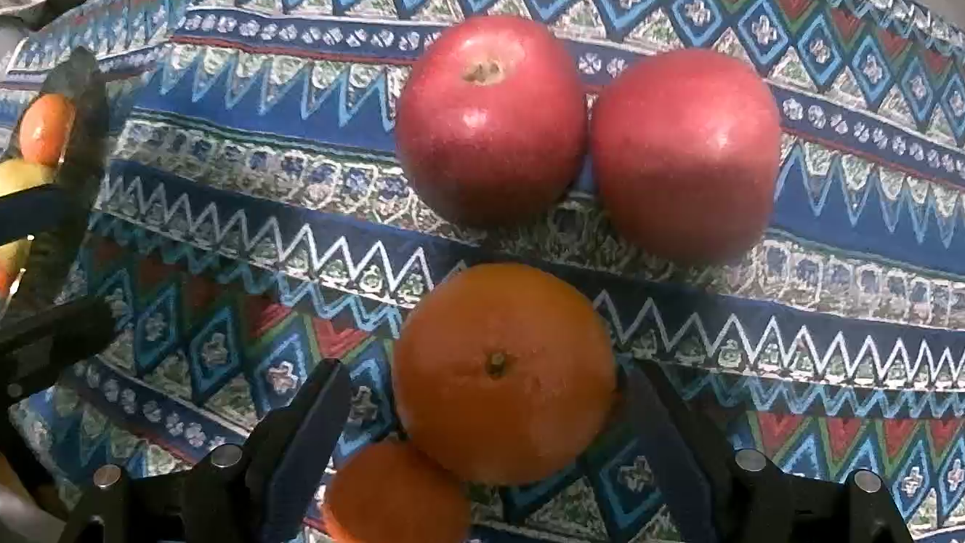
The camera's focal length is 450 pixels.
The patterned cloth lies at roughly 0.14 meters from the camera.
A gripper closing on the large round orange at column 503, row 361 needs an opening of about 0.06 meters.
